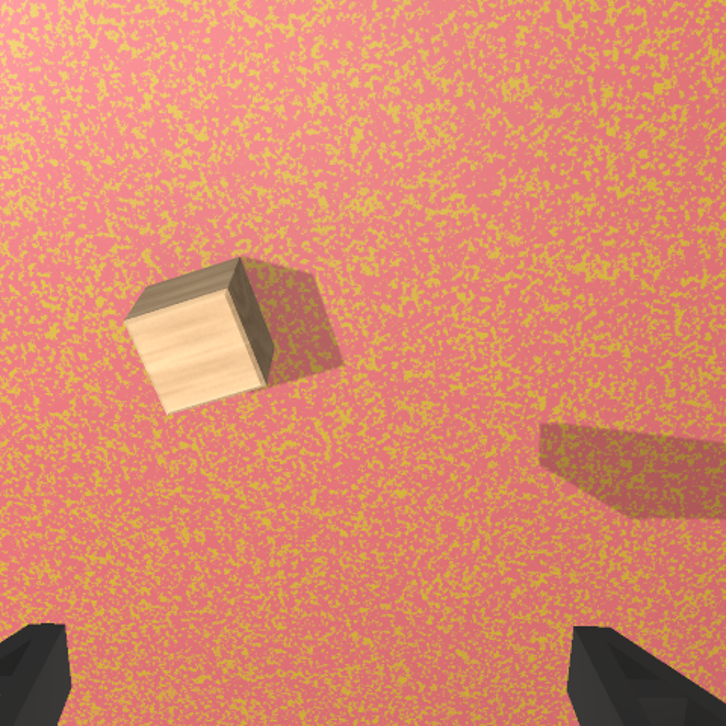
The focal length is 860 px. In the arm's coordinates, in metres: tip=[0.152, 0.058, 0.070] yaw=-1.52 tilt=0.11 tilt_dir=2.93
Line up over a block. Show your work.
Block: at (201, 336)
Going straight down, the gripper lands at: (333, 338)
Error right in the picture ≈ -0.029 m
Error up in the picture ≈ 0.012 m
Picture right, in the arm's axes = (cos(yaw), sin(yaw)) = (cos(-1.52), sin(-1.52)) = (0.051, -0.999)
Picture up, in the arm's axes = (-sin(yaw), cos(yaw)) = (0.999, 0.051)
Move = error right * picture right + error up * picture up = -0.029 * (0.051, -0.999) + 0.012 * (0.999, 0.051) = (0.011, 0.030) m
Target = tip + move = (0.152, 0.058) + (0.011, 0.030) = (0.163, 0.088) m
Distance to move = sqrt(0.011^2 + 0.030^2) = 0.032 m
Already lined up (within 0.02 m)? 0.032 >= 0.02, so no
